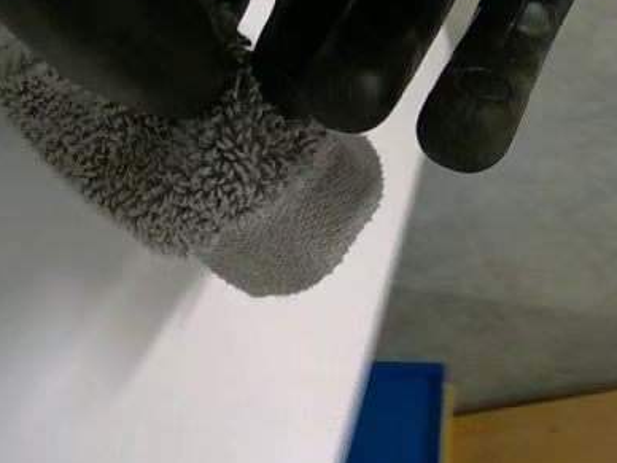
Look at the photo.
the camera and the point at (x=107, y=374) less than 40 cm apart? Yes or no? Yes
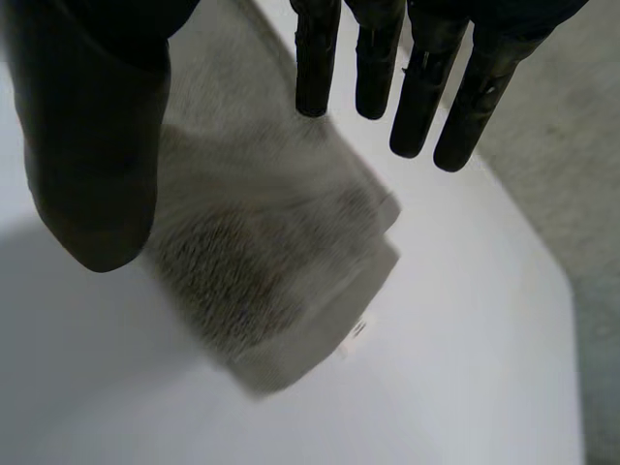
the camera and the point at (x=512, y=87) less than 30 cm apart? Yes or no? No
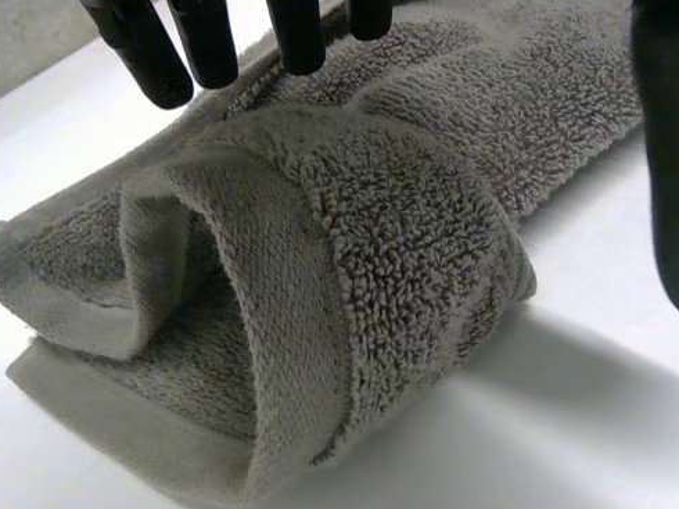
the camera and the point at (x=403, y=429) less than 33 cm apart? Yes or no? Yes
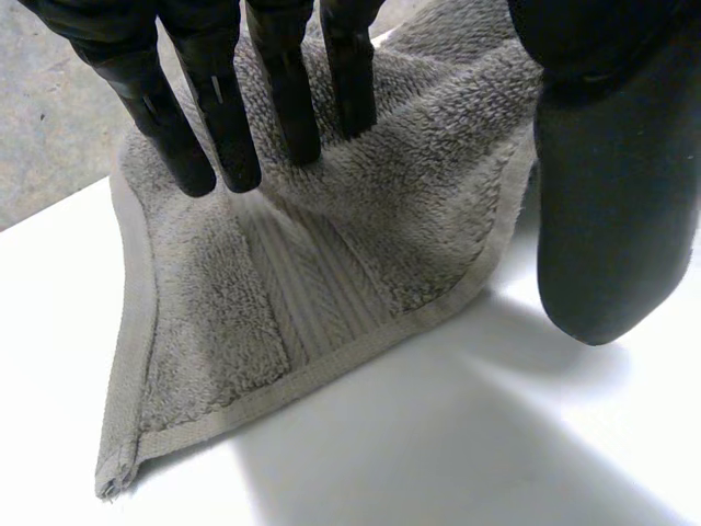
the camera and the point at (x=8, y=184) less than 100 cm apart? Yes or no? Yes
